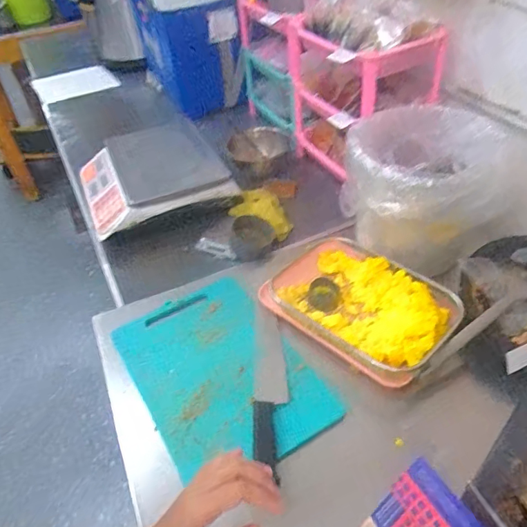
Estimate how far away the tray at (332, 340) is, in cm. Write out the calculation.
Edges: (292, 261), (435, 355)
Physical size ~ 29.5 cm
Size in pixels = sqrt((435 - 292)**2 + (355 - 261)**2) = 171 px
Focal length ~ 470 px
Depth = focal length * physical size / size in pixels = 470 * 29.5 / 171 = 81.1 cm
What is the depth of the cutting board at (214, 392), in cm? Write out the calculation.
Edges: (198, 289), (284, 458)
Physical size ~ 30.9 cm
Size in pixels = sqrt((284 - 198)**2 + (458 - 289)**2) = 190 px
Depth = focal length * physical size / size in pixels = 470 * 30.9 / 190 = 76.4 cm
